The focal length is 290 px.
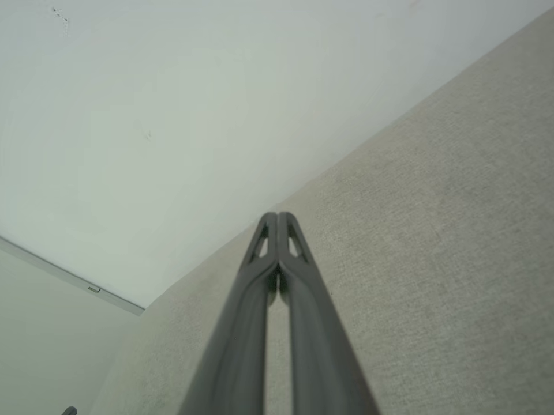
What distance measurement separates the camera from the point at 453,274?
201mm

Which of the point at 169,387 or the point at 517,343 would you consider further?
the point at 169,387

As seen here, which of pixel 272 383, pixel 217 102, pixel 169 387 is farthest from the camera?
pixel 217 102

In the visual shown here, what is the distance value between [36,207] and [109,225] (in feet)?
0.728

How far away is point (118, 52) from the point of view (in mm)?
536

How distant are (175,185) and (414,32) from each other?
59.7 cm

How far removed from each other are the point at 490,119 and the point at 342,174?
0.181 metres

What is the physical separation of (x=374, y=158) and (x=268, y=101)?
11.34 inches

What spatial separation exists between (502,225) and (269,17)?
0.484m

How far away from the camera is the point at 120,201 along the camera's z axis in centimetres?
75.3

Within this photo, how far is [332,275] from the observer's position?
28.3 cm

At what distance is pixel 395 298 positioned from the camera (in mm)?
221

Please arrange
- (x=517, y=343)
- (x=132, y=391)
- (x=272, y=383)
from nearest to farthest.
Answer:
1. (x=517, y=343)
2. (x=272, y=383)
3. (x=132, y=391)

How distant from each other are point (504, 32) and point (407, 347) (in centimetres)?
57.3

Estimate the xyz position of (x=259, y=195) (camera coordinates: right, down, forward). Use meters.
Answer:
(-0.043, -0.030, 0.702)

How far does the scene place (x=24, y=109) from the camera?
622 mm

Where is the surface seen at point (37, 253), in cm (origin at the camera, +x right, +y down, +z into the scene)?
(-80.6, 15.5, 92.1)

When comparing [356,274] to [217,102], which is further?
[217,102]

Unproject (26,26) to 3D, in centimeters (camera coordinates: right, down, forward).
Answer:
(-49.4, -35.8, 51.9)

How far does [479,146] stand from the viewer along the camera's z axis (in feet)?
0.836

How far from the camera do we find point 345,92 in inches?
21.66

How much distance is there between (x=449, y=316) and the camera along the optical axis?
0.187 m
